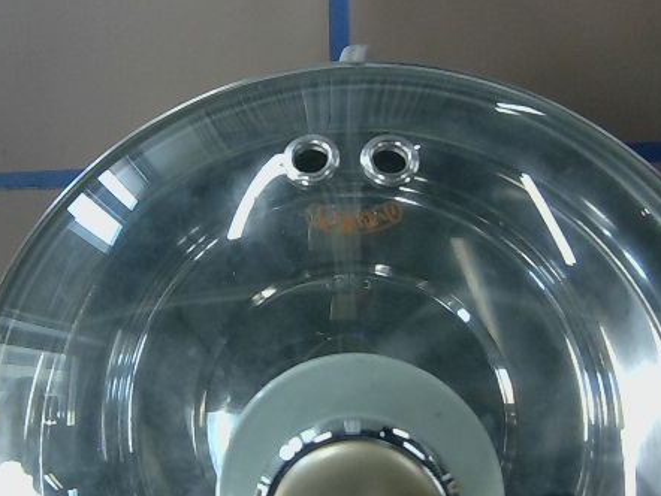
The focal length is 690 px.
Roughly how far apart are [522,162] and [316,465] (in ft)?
0.38

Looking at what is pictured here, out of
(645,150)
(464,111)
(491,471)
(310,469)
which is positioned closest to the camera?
(310,469)

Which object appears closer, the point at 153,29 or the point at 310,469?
the point at 310,469

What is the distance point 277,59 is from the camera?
13.84 inches

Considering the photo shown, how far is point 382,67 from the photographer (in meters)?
0.21

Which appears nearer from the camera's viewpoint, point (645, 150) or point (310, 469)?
point (310, 469)

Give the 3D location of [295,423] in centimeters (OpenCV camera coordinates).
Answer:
(-0.8, 4.0, 15.6)

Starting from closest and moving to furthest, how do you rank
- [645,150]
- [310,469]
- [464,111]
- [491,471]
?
[310,469] < [491,471] < [464,111] < [645,150]

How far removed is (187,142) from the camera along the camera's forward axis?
8.38 inches

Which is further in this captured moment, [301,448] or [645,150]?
[645,150]

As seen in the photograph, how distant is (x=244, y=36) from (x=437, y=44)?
0.10 metres

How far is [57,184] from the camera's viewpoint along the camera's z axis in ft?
1.15

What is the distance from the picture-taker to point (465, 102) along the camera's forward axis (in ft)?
0.68

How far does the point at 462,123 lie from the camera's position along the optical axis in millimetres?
212

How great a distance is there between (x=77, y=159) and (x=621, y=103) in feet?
0.89

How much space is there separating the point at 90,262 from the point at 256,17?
19.1 cm

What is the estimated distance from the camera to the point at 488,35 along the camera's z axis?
349 mm

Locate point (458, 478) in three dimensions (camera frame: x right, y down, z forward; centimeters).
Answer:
(2.8, 5.0, 15.2)

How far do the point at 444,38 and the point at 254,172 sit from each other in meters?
0.17

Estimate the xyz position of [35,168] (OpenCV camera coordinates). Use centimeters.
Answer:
(-15.4, -4.2, 35.1)

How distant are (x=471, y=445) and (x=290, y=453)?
0.04 meters

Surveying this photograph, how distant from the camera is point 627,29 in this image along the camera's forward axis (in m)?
0.35

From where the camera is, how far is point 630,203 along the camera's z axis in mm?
203
